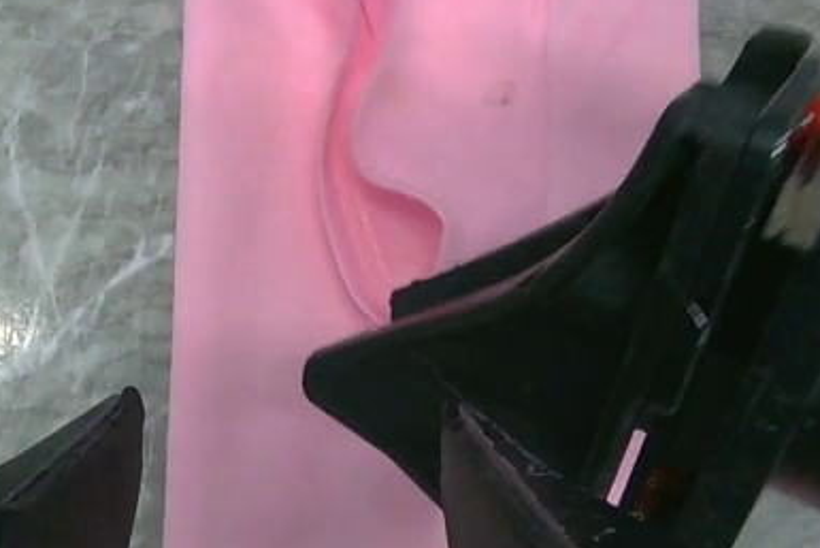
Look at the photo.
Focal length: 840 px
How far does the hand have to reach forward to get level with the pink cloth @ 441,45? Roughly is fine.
19 cm
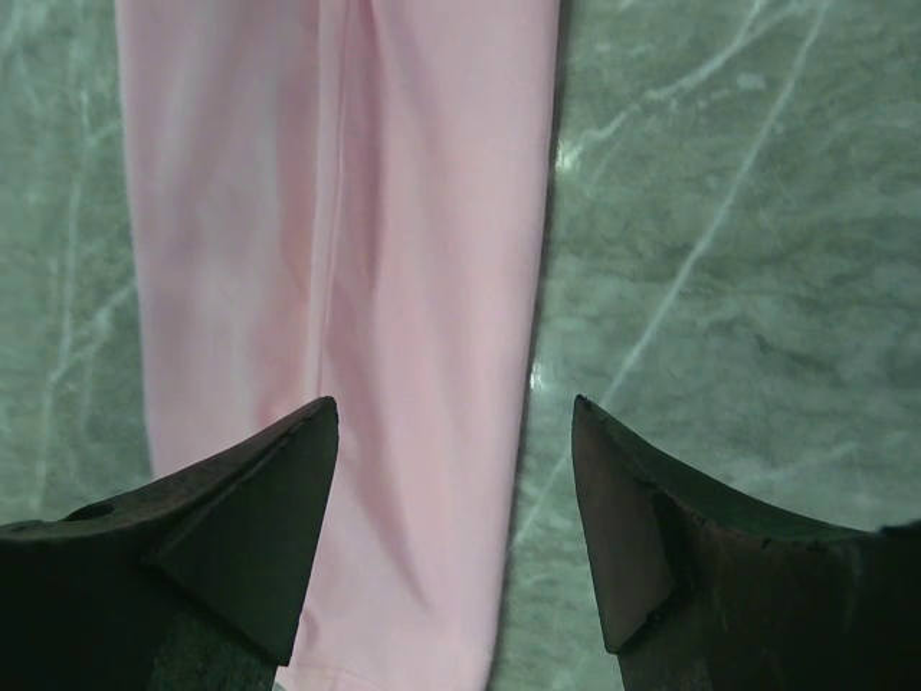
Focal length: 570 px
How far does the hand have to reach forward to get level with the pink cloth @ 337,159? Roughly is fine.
14 cm
